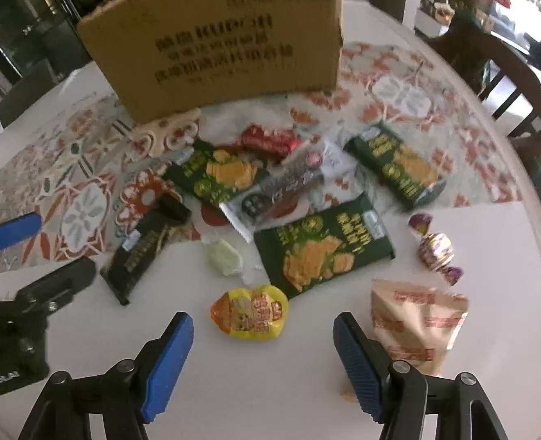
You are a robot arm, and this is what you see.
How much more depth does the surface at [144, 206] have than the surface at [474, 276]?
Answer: 5.9 centimetres
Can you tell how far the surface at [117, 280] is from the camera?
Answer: 16.5 centimetres
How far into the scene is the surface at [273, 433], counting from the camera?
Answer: 11.8 centimetres
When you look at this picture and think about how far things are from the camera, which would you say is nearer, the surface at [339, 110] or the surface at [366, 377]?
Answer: the surface at [366, 377]
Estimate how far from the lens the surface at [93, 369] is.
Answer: 14.4 centimetres
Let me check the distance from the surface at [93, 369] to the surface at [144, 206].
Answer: 15.2 centimetres
